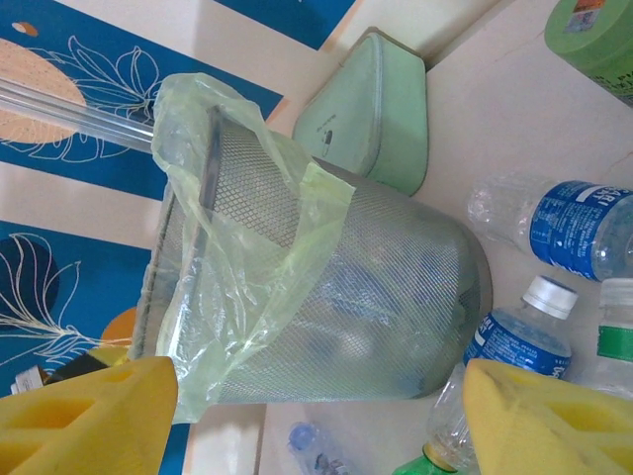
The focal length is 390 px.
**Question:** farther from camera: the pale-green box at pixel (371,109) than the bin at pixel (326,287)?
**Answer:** Yep.

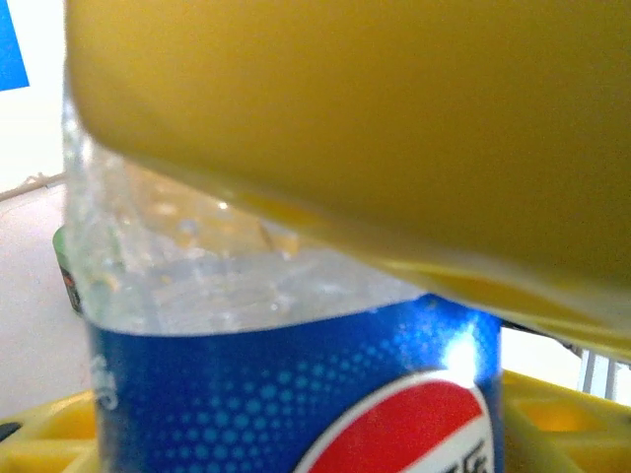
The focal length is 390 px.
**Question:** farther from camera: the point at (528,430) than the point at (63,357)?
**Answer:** Nope.

